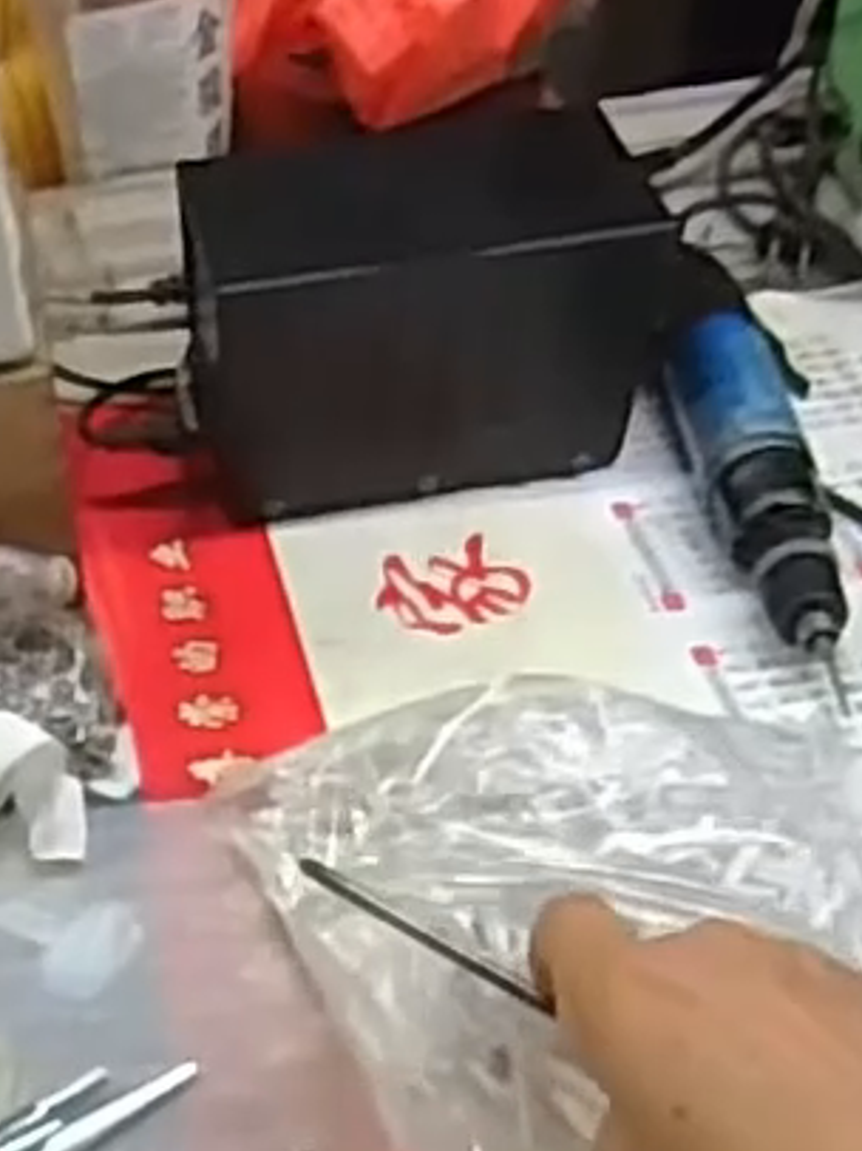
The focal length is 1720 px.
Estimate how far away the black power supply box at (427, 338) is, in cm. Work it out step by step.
Edges: (185, 300), (670, 300)
Real size ≈ 17.8 cm
Size in the image = 670 - 185 = 485 px
Depth = focal length × real size / size in the image = 1720 × 17.8 / 485 = 63.1 cm
